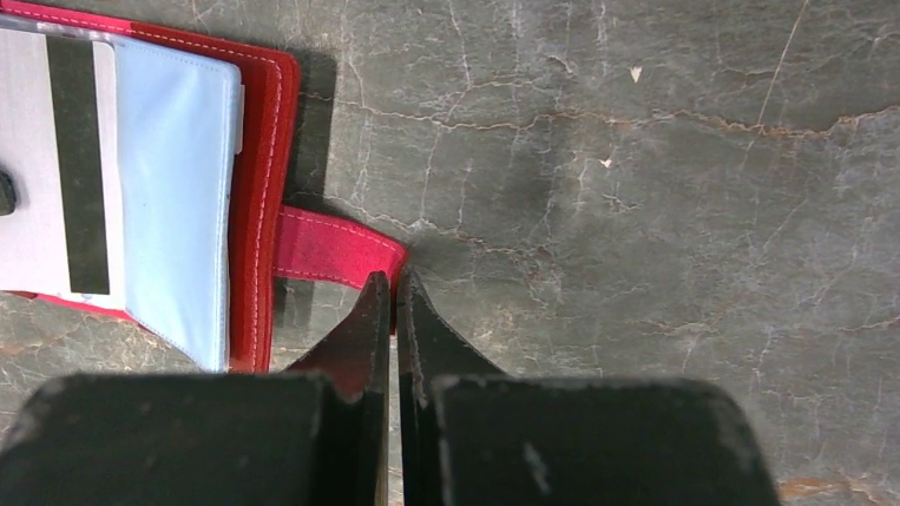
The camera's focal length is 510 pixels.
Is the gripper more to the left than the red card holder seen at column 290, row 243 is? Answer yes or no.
No.
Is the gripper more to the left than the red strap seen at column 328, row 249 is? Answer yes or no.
No.
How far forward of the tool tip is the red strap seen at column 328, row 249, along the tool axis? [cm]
The red strap seen at column 328, row 249: 1.4 cm.
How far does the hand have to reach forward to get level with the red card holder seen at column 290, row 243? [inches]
Still 0.6 in.
